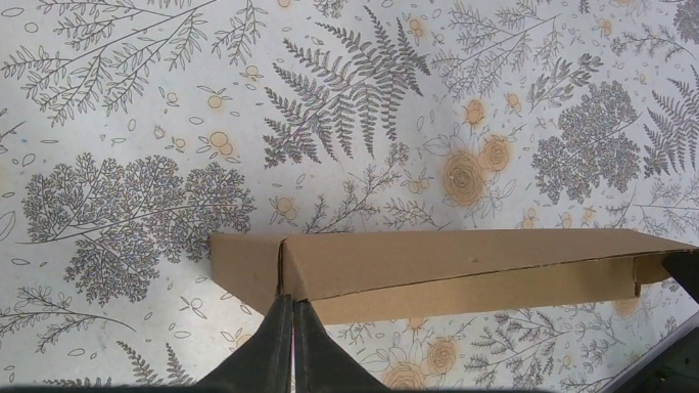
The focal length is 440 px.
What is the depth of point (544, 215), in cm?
38.4
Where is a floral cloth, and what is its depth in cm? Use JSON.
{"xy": [99, 128], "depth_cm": 25.7}
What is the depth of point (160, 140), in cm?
26.9
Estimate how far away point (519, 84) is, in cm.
37.5
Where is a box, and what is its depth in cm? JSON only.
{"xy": [376, 275], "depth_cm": 15.4}
